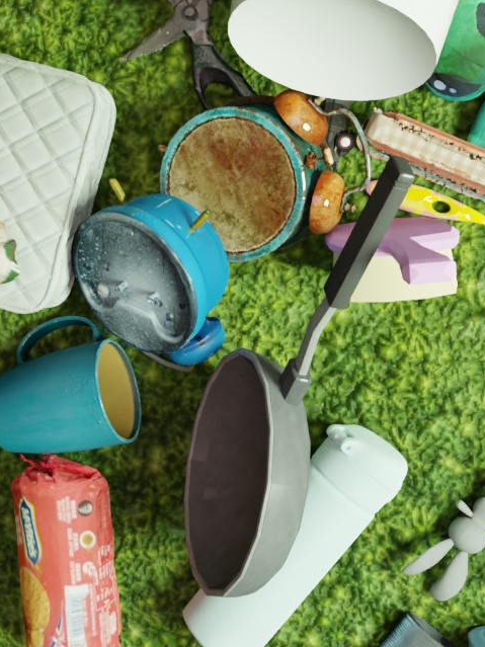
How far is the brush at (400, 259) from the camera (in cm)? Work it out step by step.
Opposite edges: (326, 244), (459, 233)
Physical span across the view: about 9.0 cm
Span in pixels = sqrt((459 - 326)^2 + (244 - 233)^2) = 133 px
Focal length: about 930 px
Distance from the camera = focal length * physical span / span in pixels = 930 * 9.0 / 133 = 62.9 cm
